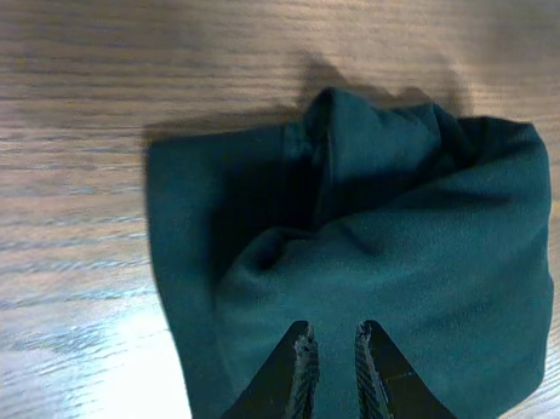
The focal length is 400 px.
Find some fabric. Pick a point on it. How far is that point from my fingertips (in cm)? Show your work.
Where the fingertips would meet: pixel (332, 341), depth: about 9.5 cm
Fabric: pixel (350, 217), depth: about 16.9 cm
Ahead = object depth - fingertip depth = 16.9 - 9.5 = 7.4 cm
Right of the fingertips: about 0.7 cm
Down from the fingertips: about -2.7 cm
Straight-line distance = sqrt(ahead^2 + right^2 + down^2) = sqrt(7.4^2 + 0.7^2 + (-2.7)^2) = 7.9 cm
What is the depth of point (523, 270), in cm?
20.8
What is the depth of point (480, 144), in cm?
22.4
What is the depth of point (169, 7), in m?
0.190
